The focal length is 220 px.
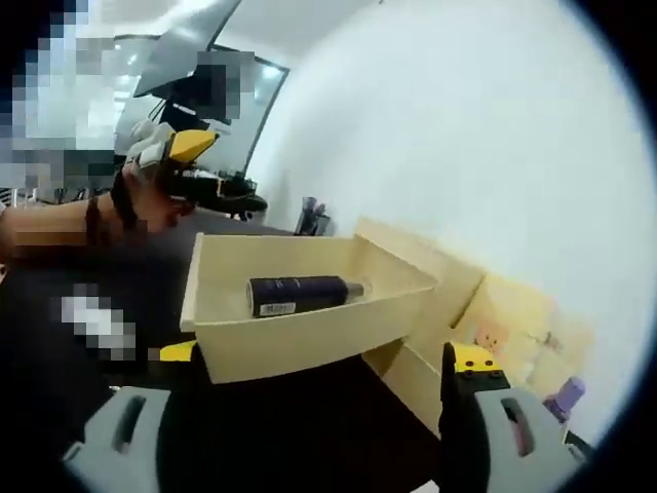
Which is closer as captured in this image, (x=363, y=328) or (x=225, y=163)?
(x=363, y=328)

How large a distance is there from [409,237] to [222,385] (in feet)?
0.70

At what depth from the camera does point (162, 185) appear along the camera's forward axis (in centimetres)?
21.4

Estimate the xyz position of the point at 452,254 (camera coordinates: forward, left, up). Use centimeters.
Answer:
(35.2, -23.2, -1.6)

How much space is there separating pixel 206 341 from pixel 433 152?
1.660 feet

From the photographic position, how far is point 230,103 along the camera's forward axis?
1.04m

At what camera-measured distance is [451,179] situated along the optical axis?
1.214 feet

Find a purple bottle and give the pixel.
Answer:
[567, 395]

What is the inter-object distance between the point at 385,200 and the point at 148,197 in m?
0.49

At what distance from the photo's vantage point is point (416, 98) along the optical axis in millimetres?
457

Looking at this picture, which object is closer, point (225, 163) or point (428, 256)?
point (428, 256)

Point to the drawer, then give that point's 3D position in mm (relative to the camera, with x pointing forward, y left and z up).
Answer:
[298,344], at (118, 16, -58)

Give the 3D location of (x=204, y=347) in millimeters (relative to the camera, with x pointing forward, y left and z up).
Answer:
(89, 61, -51)

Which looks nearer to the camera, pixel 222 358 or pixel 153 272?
pixel 222 358

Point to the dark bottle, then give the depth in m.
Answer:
(303, 293), 0.182 m

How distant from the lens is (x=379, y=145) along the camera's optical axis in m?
0.57

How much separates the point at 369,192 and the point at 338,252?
14.56 inches

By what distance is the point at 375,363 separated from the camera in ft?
0.68

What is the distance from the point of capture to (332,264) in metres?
0.25

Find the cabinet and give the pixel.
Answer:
(513, 318)

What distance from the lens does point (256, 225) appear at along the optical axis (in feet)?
2.16
